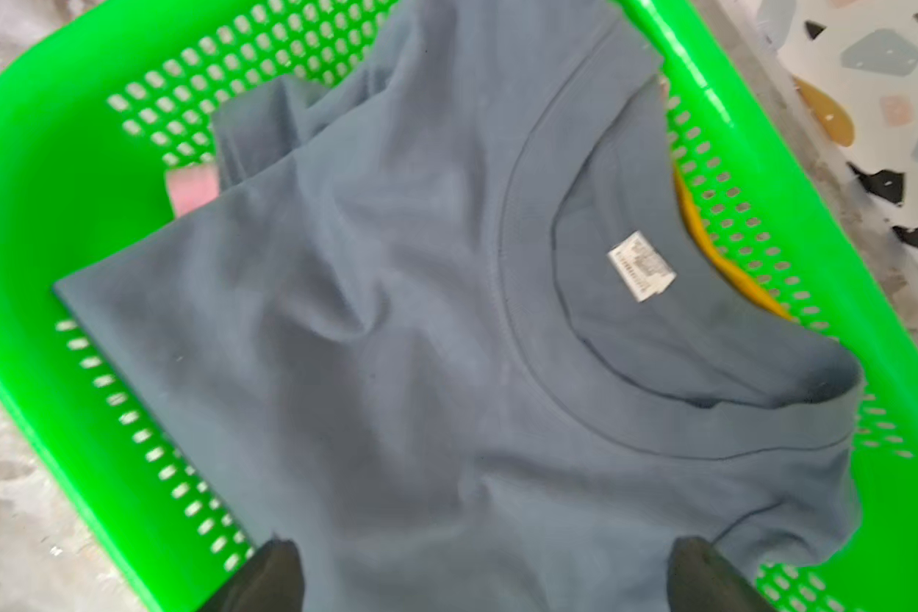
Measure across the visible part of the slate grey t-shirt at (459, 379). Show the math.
Physical span ≈ 20.0 cm
Opposite edges: (250, 533), (679, 218)
Apparent span = √((679 − 250)² + (533 − 218)²) = 532 px
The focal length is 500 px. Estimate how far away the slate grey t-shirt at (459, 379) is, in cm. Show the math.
Distance = focal length × physical span ÷ apparent span = 500 × 20.0 ÷ 532 = 18.8 cm
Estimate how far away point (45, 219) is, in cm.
16.7
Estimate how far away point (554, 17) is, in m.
0.18
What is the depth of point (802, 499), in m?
0.21
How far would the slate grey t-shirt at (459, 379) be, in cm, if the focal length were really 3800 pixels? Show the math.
Distance = focal length × physical span ÷ apparent span = 3800 × 20.0 ÷ 532 = 142.9 cm
